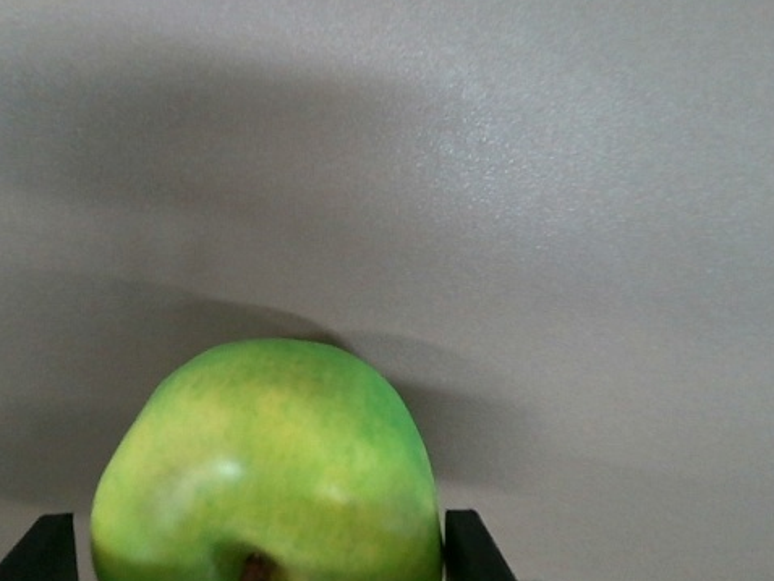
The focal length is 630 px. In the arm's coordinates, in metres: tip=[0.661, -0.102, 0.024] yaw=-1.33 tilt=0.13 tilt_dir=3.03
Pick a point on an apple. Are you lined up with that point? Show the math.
Apple: pixel (267, 531)
Going straight down, the gripper lands at: (260, 523)
Error right in the picture: about 0.006 m
Error up in the picture: about 0.025 m
Picture right, in the arm's axes = (cos(yaw), sin(yaw)) = (cos(-1.33), sin(-1.33)) = (0.238, -0.971)
Picture up, in the arm's axes = (-sin(yaw), cos(yaw)) = (0.971, 0.238)
Move = error right * picture right + error up * picture up = 0.006 * (0.238, -0.971) + 0.025 * (0.971, 0.238) = (0.026, 0.000) m
New position = tip + move = (0.661, -0.102) + (0.026, 0.000) = (0.687, -0.102) m
Length of the move = sqrt(0.026^2 + 0.000^2) = 0.026 m
Lined up (within 0.02 m)? 0.026 >= 0.02, so no
